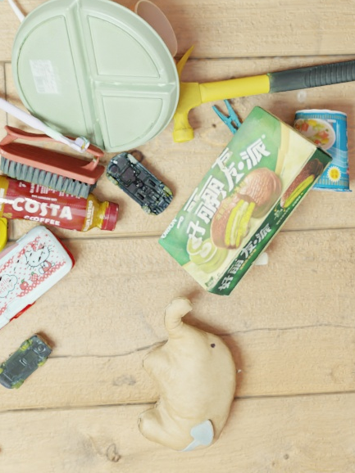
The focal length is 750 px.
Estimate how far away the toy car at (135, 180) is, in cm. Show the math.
Edge pixels: (112, 158), (166, 208)
Real span ≈ 10.4 cm
Span in the image = √((166 - 112)² + (208 - 158)²) = 74 px
Distance from the camera = focal length × real span / span in the image = 750 × 10.4 / 74 = 105.4 cm
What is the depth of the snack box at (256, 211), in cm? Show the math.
Edge pixels: (294, 128), (188, 274)
Real span ≈ 24.3 cm
Span in the image = √((294 - 188)² + (274 - 128)²) = 180 px
Distance from the camera = focal length × real span / span in the image = 750 × 24.3 / 180 = 101.2 cm
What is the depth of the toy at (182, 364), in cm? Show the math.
Edge pixels: (185, 297), (174, 449)
Real span ≈ 21.8 cm
Span in the image = √((185 - 174)² + (449 - 297)²) = 152 px
Distance from the camera = focal length × real span / span in the image = 750 × 21.8 / 152 = 107.6 cm
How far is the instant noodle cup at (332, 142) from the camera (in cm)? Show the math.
Edge pixels: (319, 109), (323, 189)
Real span ≈ 11.2 cm
Span in the image = √((323 - 319)² + (189 - 109)²) = 80 px
Distance from the camera = focal length × real span / span in the image = 750 × 11.2 / 80 = 105.0 cm
